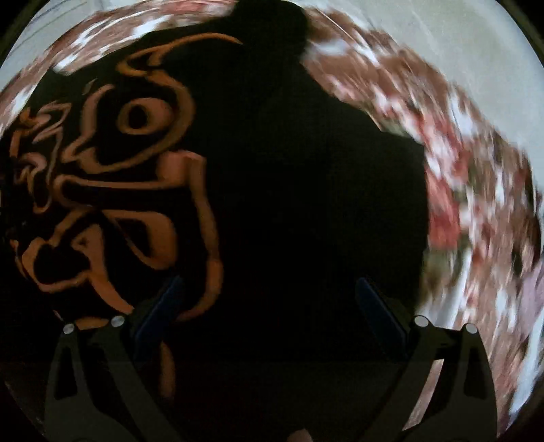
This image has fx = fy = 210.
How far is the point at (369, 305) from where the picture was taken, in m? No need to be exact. Approximately 0.09 m.
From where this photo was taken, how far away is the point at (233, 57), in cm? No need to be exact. Approximately 16 cm.
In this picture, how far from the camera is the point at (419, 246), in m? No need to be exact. Approximately 0.14 m.
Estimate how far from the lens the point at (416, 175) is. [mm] Approximately 147 mm.
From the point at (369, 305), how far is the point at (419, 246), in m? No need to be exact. Approximately 0.08 m.
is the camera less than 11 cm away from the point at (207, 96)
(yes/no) No.
